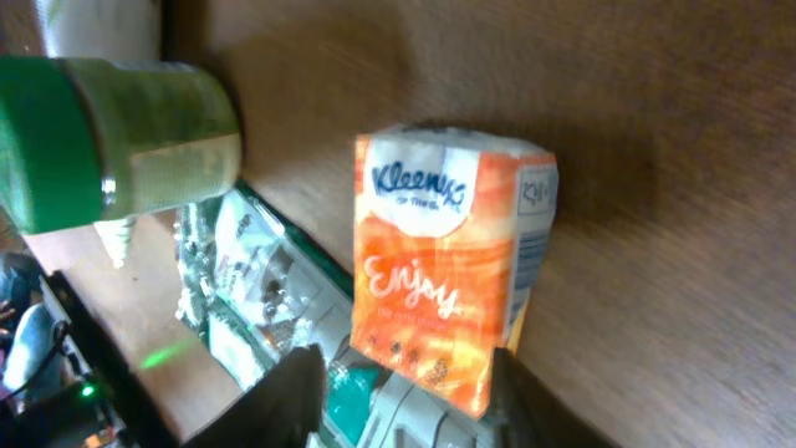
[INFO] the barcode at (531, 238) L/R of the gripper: Right
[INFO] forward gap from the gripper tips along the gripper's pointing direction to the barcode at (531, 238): 22 millimetres
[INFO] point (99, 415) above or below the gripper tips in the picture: Below
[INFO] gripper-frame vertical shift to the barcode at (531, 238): Up by 24 millimetres
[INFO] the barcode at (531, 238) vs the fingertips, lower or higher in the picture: Higher
